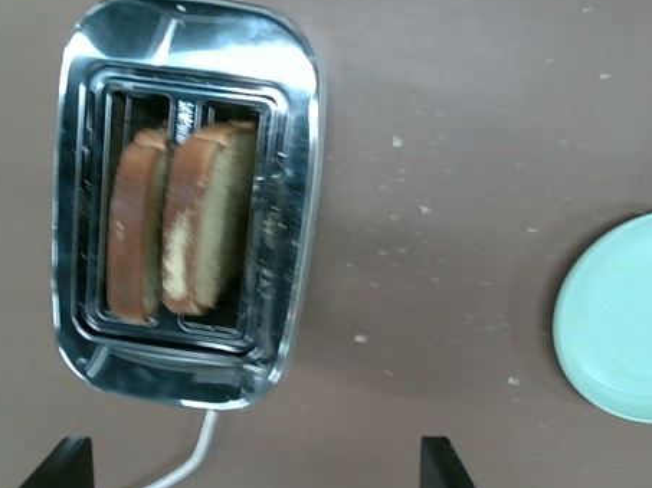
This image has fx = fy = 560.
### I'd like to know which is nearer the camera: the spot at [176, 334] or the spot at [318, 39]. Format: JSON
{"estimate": "spot at [176, 334]"}

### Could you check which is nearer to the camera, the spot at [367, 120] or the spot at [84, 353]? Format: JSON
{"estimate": "spot at [84, 353]"}

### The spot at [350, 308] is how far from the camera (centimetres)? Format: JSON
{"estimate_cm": 52.5}

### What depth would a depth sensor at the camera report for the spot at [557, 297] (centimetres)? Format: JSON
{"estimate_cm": 52.2}

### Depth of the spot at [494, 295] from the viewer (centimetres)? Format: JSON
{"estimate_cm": 52.2}

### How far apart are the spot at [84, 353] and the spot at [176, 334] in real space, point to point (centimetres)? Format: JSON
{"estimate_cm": 6.0}

